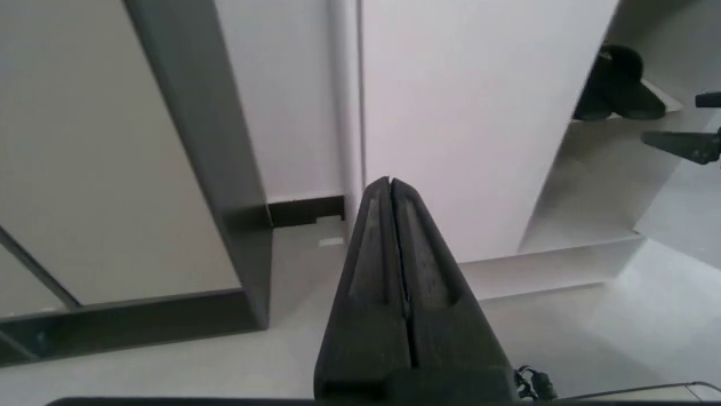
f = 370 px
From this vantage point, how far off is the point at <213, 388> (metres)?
It's roughly 0.566m from the lens.
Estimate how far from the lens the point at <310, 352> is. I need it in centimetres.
Looks like 60.6cm.
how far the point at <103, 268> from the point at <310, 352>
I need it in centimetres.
roughly 32.5cm
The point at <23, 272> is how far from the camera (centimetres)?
I'd say 45.3cm.
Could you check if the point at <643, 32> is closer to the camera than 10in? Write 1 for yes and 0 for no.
0
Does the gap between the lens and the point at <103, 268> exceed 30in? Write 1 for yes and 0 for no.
0
